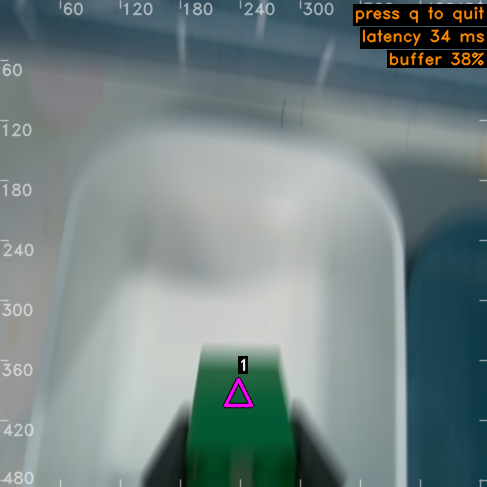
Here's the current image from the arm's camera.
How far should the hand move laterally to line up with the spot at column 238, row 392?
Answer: Right 0.1 cm.
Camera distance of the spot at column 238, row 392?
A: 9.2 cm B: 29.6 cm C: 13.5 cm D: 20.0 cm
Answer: A
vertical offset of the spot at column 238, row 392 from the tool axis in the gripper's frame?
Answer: Up 1.1 cm.
